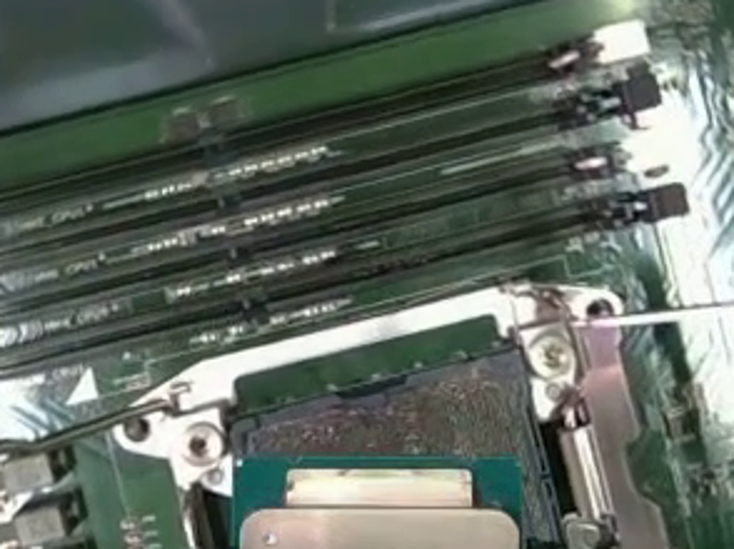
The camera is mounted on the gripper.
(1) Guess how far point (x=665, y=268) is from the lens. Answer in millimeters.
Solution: Roughly 201 millimeters
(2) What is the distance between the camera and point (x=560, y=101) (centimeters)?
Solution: Roughly 19.3 centimeters
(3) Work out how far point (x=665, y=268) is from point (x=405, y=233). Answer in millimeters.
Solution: Roughly 52 millimeters
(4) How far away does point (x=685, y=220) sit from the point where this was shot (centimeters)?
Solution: Roughly 20.0 centimeters
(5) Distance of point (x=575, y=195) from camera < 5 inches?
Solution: Nope
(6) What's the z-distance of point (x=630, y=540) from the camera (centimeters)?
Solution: Roughly 19.3 centimeters
